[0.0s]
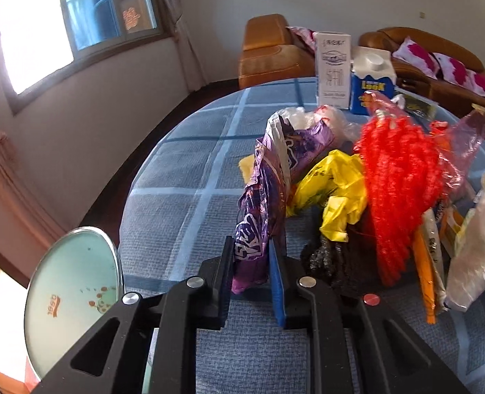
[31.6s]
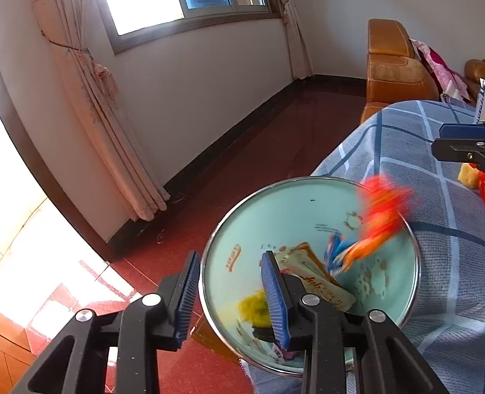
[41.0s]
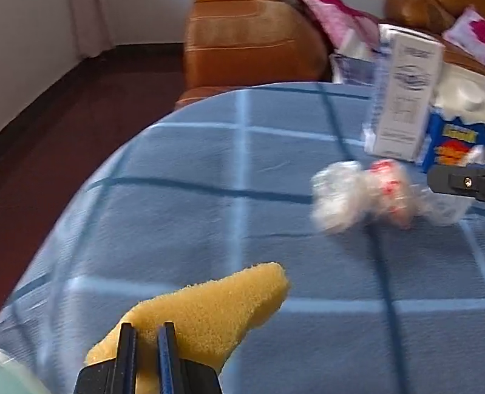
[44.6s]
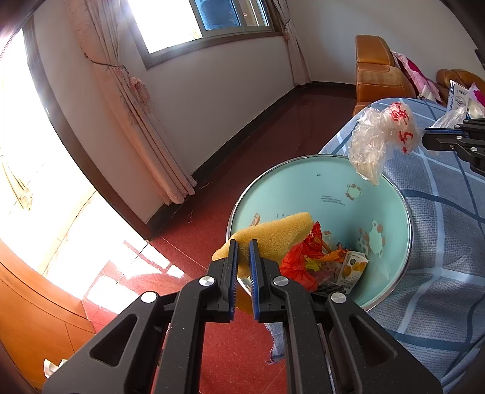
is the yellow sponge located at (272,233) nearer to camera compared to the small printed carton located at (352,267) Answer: Yes
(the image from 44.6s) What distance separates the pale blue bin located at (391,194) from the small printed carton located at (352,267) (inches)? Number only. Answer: 6.4
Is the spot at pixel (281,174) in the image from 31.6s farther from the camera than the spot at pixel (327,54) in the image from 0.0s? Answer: Yes
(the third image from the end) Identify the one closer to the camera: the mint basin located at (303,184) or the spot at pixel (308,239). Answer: mint basin located at (303,184)
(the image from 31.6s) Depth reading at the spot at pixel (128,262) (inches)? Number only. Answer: 40.4
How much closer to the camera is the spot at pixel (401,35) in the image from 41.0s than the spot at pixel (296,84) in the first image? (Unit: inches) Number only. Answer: 3.9
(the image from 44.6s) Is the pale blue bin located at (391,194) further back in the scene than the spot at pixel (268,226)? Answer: Yes
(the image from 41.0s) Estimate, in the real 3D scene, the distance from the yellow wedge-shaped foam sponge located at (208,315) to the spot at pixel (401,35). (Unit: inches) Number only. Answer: 12.1
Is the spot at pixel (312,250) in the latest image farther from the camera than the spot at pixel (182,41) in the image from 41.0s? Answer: No
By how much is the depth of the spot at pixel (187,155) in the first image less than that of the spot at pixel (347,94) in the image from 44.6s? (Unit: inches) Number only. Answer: 64.9
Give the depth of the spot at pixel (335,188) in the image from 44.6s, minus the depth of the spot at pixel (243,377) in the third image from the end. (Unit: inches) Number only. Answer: -11.4
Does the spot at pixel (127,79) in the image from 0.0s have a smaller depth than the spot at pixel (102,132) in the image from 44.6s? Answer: No
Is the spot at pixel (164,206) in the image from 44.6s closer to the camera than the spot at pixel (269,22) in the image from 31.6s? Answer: Yes
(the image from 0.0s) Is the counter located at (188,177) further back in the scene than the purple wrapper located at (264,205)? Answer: Yes
